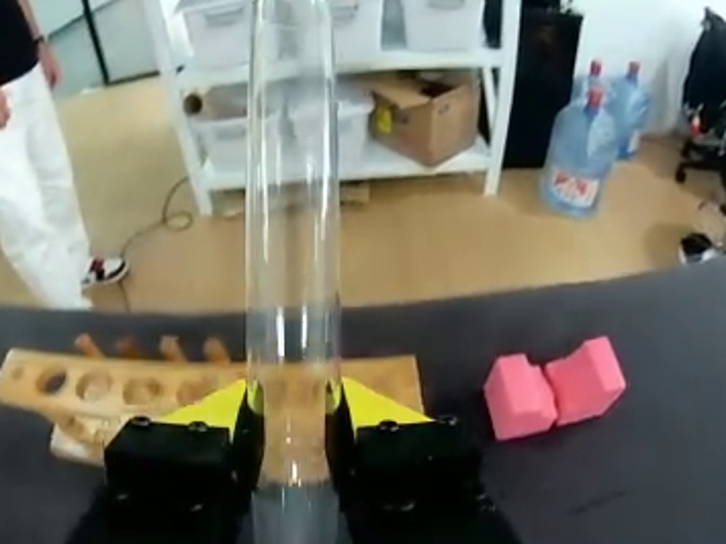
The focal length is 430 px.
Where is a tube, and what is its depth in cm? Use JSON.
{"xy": [295, 318], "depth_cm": 10.1}
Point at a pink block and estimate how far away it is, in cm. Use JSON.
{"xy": [522, 403], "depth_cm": 21.7}
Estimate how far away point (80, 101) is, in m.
3.083
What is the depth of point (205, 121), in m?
1.443
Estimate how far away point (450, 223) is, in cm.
151.6
